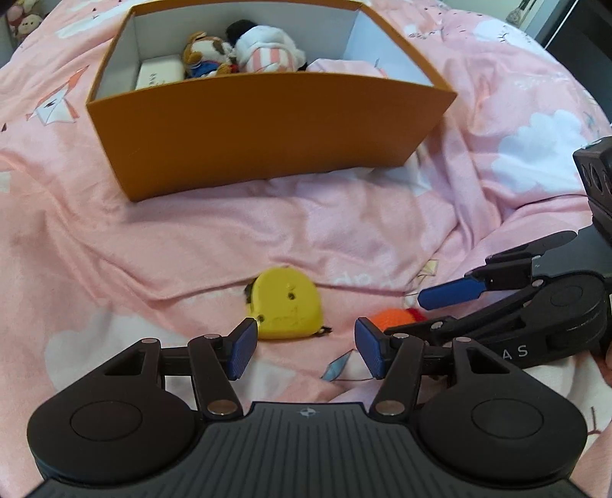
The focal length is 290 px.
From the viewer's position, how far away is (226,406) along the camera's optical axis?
0.199ft

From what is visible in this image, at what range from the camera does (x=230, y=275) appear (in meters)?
0.21

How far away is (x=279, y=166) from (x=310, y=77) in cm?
9.6

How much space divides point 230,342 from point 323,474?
7.3cm

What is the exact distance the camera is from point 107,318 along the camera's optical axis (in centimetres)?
14.5

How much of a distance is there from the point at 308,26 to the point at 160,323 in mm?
389

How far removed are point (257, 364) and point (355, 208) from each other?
152 millimetres

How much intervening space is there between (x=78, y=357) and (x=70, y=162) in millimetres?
201

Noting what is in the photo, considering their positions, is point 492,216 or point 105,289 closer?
point 105,289

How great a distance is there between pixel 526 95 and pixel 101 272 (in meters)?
0.49

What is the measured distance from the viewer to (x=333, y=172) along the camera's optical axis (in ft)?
0.91

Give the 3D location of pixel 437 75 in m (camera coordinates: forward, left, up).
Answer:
(0.221, -0.129, 0.178)

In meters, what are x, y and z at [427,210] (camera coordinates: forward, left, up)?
(0.284, -0.129, 0.047)

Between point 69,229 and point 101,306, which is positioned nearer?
point 101,306

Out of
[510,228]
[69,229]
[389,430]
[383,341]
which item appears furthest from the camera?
[510,228]

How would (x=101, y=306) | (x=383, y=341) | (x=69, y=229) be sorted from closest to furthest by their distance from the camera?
(x=383, y=341), (x=101, y=306), (x=69, y=229)

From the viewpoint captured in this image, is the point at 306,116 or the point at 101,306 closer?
the point at 101,306

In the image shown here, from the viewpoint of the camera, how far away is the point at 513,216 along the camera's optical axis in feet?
0.85

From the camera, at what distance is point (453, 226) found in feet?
0.91

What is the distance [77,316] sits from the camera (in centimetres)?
12.2

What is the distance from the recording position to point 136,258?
19.1cm

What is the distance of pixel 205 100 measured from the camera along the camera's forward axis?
0.518 feet

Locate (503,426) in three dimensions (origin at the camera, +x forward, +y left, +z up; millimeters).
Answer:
(44, -44, -39)
